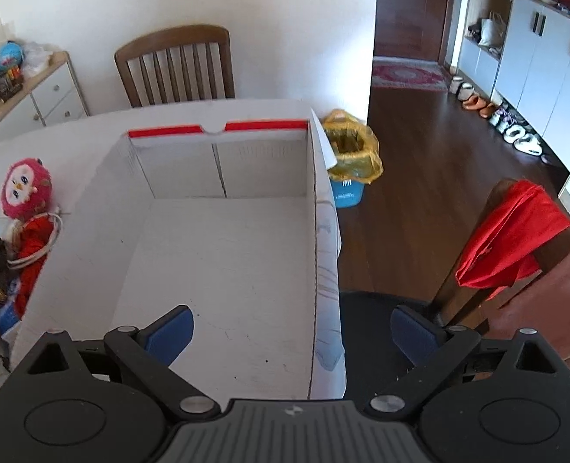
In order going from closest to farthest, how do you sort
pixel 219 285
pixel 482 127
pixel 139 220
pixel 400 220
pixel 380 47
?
pixel 219 285
pixel 139 220
pixel 400 220
pixel 482 127
pixel 380 47

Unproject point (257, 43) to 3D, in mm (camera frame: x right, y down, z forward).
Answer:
(-108, -716, 1086)

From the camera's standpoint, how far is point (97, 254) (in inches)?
10.88

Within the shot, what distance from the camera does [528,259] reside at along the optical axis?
37.1cm

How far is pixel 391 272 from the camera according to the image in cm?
115.4

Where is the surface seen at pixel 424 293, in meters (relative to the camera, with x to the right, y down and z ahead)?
(0.504, 0.224, 1.086)

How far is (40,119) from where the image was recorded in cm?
92.6

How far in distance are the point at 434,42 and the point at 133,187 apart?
3.053 meters

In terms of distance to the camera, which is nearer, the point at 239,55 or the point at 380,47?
the point at 239,55

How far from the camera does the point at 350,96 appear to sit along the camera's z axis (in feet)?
4.145

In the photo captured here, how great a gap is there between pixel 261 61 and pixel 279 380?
1.197 metres

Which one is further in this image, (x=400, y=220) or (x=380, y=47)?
(x=380, y=47)

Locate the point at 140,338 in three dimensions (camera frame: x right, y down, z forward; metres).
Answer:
(-0.044, 0.032, 0.087)

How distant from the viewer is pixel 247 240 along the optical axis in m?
0.347

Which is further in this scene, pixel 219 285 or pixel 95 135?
pixel 95 135

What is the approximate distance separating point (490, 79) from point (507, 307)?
2.337 metres

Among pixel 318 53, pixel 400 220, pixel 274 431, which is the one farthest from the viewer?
pixel 400 220

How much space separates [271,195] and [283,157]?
0.191ft

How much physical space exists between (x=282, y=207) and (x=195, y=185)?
107 millimetres

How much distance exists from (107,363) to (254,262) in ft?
0.833

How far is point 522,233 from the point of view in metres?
0.348

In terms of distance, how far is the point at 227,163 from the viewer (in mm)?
344

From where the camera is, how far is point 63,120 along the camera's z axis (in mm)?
1072
